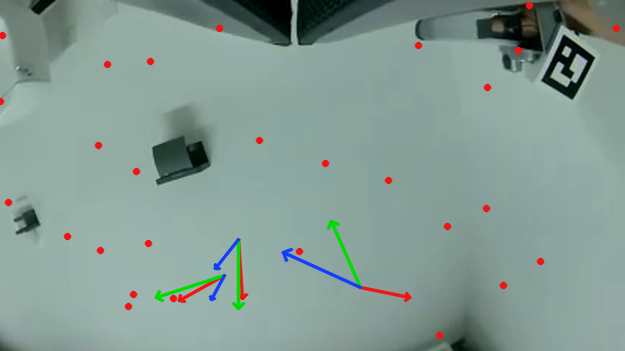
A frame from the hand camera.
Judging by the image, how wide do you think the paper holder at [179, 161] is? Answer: ~7.0 inches.
